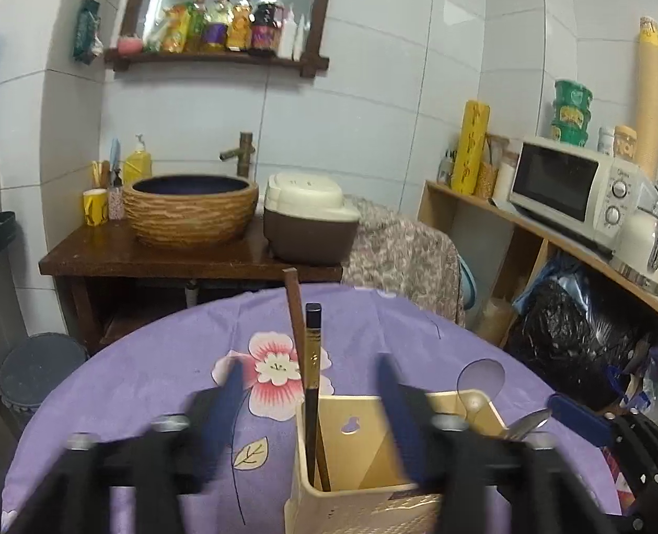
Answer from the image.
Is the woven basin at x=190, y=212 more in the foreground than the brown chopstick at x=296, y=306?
No
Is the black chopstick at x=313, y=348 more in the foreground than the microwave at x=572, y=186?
Yes
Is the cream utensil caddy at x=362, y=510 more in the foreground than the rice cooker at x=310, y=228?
Yes
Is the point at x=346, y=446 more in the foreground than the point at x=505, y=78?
Yes
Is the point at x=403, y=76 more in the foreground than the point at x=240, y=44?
No
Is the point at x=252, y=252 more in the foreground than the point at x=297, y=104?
Yes
